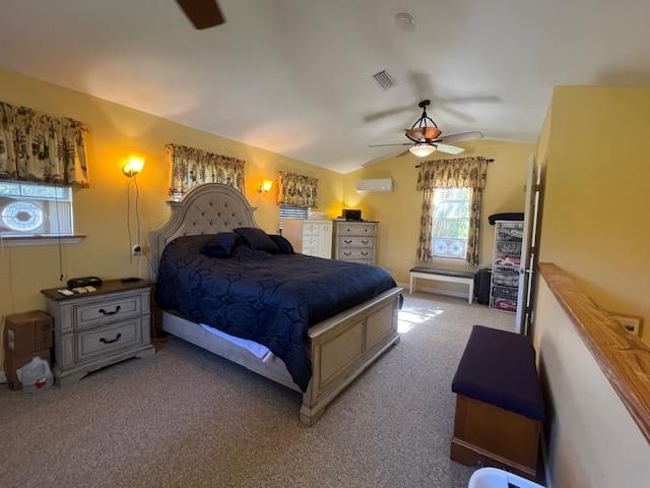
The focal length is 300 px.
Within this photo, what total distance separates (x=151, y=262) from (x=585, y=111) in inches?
172

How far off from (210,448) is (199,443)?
90 mm

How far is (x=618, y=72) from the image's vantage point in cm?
235

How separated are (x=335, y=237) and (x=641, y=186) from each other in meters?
3.95

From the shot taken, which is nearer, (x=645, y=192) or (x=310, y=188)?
(x=645, y=192)

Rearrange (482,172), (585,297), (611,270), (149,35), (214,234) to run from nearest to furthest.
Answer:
(585,297)
(149,35)
(611,270)
(214,234)
(482,172)

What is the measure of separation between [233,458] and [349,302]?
127cm

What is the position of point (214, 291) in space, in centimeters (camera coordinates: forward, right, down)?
(246, -90, 38)

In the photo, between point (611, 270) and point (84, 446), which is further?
point (611, 270)

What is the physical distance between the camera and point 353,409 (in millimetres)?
2170

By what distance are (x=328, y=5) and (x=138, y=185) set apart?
247cm

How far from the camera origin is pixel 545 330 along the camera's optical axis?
228cm

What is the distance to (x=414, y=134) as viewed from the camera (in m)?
3.27

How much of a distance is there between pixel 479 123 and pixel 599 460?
4161 mm

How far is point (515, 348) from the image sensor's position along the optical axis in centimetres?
211

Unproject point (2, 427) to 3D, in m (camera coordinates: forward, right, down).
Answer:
(1.88, -2.01, 1.14)

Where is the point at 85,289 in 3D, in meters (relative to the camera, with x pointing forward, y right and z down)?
(2.53, -2.01, 0.38)

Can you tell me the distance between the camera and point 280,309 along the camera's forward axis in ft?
6.73

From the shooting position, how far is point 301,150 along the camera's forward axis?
16.0ft

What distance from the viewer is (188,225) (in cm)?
349

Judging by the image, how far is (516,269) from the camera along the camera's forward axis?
464 centimetres

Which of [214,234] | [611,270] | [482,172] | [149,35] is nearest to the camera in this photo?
[149,35]

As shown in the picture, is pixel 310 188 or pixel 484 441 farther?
pixel 310 188
